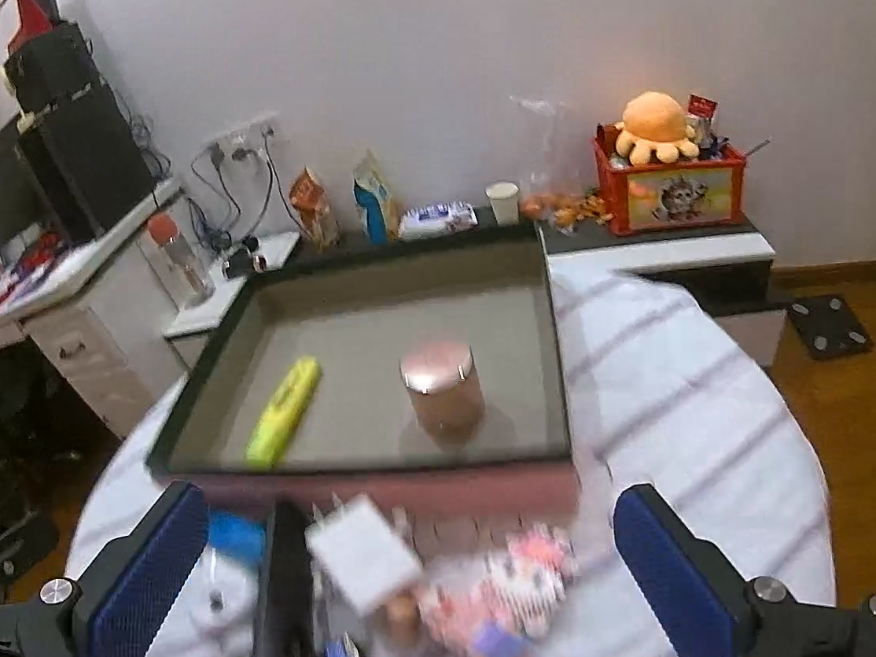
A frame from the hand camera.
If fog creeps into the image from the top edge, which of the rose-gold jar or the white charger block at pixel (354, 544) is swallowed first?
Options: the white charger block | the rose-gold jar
the rose-gold jar
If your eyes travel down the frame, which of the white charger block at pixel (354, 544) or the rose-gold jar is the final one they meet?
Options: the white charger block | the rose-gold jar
the white charger block
